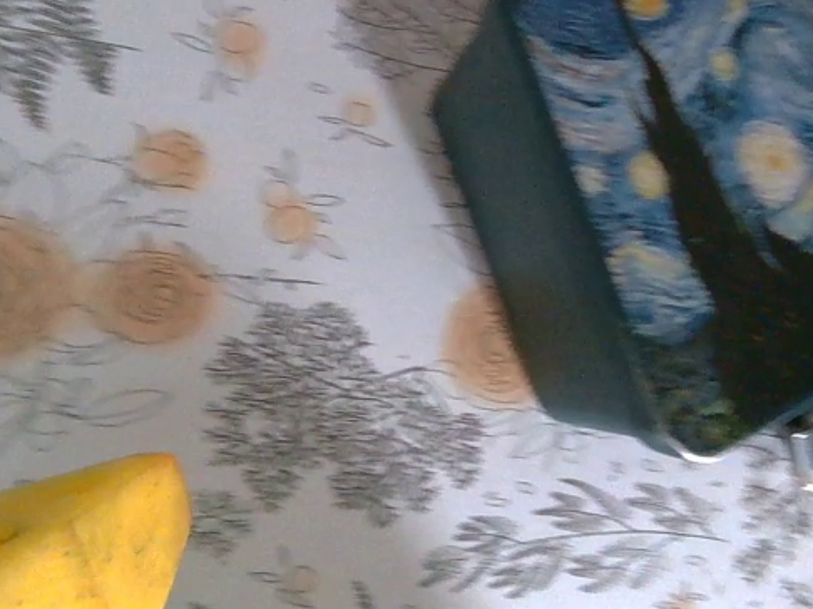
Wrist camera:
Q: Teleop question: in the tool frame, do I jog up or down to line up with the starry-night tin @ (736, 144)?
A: Go up.
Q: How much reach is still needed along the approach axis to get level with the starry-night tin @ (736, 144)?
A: Estimated 9.4 centimeters.
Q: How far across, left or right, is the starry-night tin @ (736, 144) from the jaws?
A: Looks like 6.0 centimeters to the right.
